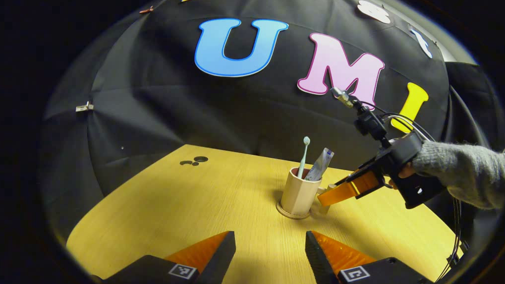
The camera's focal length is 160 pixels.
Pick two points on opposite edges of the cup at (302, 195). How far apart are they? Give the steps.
Physical size ≈ 7.4 cm
Edges: (284, 189), (314, 200)
Size in the image = √((314 - 284)² + (200 - 189)²) = 32 px
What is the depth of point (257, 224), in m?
0.311
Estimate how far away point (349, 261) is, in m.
0.081
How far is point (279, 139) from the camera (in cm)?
64.1
